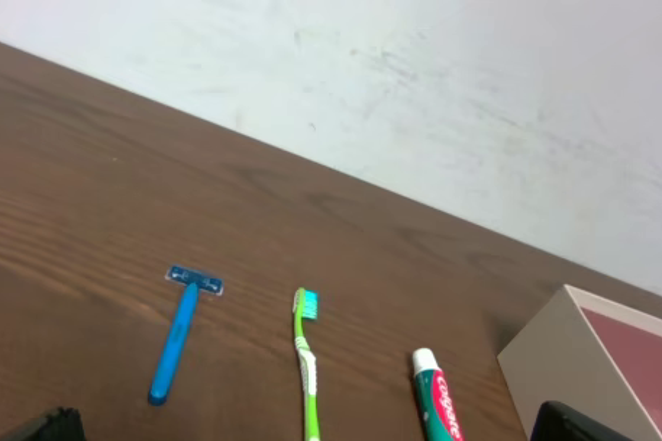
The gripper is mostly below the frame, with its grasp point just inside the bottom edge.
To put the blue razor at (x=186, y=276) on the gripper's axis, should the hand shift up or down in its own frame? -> Down.
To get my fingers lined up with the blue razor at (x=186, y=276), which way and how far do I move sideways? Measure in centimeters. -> Left 8.4 cm.
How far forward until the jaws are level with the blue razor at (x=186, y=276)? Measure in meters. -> Approx. 0.246 m.
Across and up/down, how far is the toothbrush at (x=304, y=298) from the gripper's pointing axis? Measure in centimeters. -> Right 0.6 cm and down 12.0 cm.
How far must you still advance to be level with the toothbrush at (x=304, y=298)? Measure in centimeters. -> Approx. 25.5 cm.
